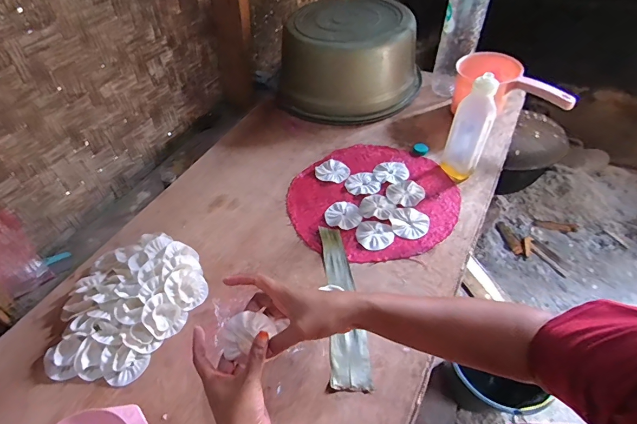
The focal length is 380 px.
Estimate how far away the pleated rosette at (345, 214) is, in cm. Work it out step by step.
Opposite edges: (324, 216), (361, 216)
True span ≈ 7.8 cm
Span in pixels = 361 − 324 = 37 px
Depth = focal length × true span ÷ span in pixels = 380 × 7.8 ÷ 37 = 80.1 cm
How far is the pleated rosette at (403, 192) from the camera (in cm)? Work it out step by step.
Opposite edges: (385, 193), (425, 193)
True span ≈ 8.5 cm
Span in pixels = 425 − 385 = 40 px
Depth = focal length × true span ÷ span in pixels = 380 × 8.5 ÷ 40 = 80.8 cm
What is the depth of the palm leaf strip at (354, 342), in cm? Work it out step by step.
Opposite edges: (335, 228), (352, 391)
True span ≈ 28.5 cm
Span in pixels = √((352 − 335)² + (391 − 228)²) = 164 px
Depth = focal length × true span ÷ span in pixels = 380 × 28.5 ÷ 164 = 66.0 cm
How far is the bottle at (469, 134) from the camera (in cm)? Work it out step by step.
Opposite edges: (491, 72), (451, 179)
True span ≈ 22.8 cm
Span in pixels = √((491 − 451)² + (179 − 72)²) = 114 px
Depth = focal length × true span ÷ span in pixels = 380 × 22.8 ÷ 114 = 76.0 cm
